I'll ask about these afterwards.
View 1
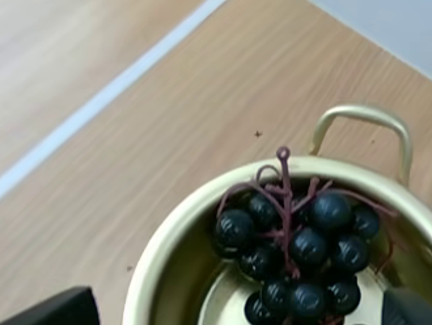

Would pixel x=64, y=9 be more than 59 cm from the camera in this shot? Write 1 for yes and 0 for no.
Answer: 0
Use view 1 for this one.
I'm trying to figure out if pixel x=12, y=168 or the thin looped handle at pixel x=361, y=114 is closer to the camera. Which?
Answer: the thin looped handle at pixel x=361, y=114
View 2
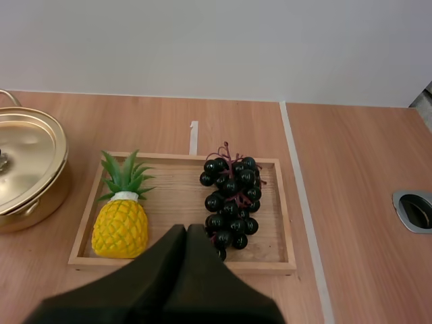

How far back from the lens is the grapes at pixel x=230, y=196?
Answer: 32.4 cm
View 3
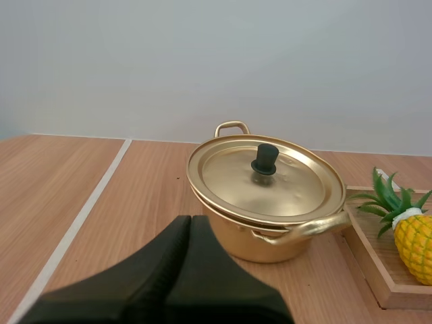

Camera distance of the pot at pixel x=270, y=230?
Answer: 21.9 cm
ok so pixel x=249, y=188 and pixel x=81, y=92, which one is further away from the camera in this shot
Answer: pixel x=81, y=92
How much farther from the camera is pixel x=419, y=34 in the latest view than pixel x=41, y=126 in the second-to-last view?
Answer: 5.8 cm
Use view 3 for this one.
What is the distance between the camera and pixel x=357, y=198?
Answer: 36.5 cm
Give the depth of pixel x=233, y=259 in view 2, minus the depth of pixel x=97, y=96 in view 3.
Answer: -12.8 cm
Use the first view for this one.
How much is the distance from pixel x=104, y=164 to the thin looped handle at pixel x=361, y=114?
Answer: 18.7 cm
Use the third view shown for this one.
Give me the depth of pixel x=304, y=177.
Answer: 29.1 cm
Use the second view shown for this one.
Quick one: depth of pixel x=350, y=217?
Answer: 37.1 cm
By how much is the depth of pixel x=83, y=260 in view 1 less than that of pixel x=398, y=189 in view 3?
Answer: 7.2 cm
